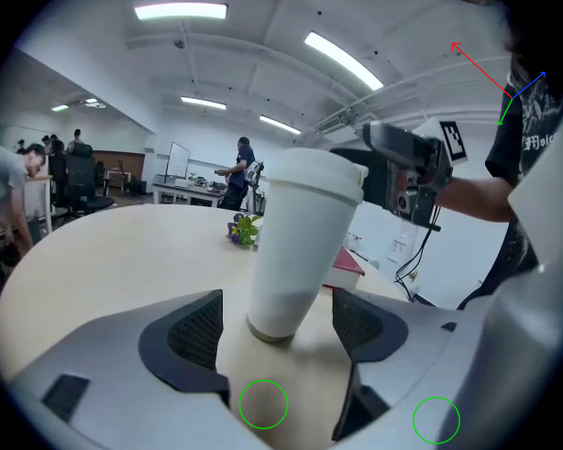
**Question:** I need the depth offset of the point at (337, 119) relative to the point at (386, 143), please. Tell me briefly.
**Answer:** It's 2.66 m deeper.

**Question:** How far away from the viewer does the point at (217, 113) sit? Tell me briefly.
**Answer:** That's 3.80 m.

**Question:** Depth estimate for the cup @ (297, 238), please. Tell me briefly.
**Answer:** Depth: 0.10 m.

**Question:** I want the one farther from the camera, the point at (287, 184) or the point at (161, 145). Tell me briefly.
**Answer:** The point at (161, 145) is deeper.

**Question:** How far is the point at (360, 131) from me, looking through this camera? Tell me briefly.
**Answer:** 2.97 m, roughly.

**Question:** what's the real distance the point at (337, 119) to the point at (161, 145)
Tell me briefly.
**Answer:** Looks like 5.56 m.

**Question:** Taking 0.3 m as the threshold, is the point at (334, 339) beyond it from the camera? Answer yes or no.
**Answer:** No

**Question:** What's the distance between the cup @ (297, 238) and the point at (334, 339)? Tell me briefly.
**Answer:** Looks like 0.17 m.

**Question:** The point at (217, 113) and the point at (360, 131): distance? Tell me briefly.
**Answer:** Approximately 4.59 m.

